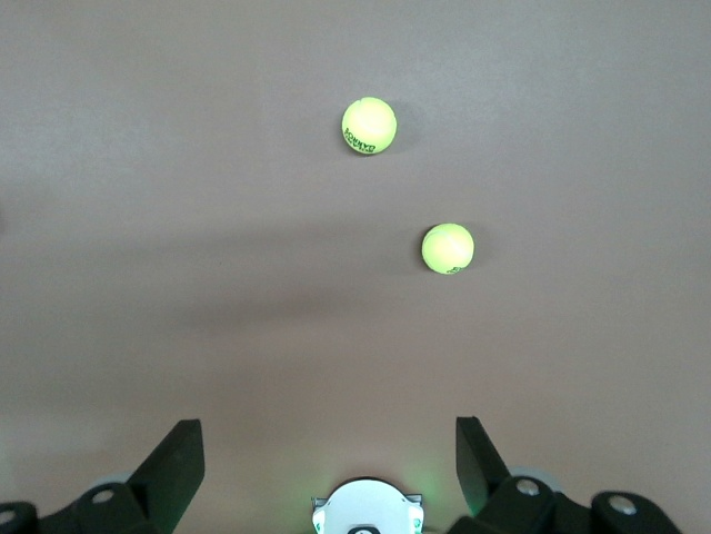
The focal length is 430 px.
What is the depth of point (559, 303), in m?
0.624
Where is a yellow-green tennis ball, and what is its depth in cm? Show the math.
Location: (369, 125)
Endpoints: (369, 97), (369, 154)
Apparent size = 154 - 97 = 57 px
Real size: about 6.7 cm
Distance = focal length * real size / apparent size = 430 * 6.7 / 57 = 50.5 cm
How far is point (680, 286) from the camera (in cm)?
61.1
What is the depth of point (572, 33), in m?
0.532
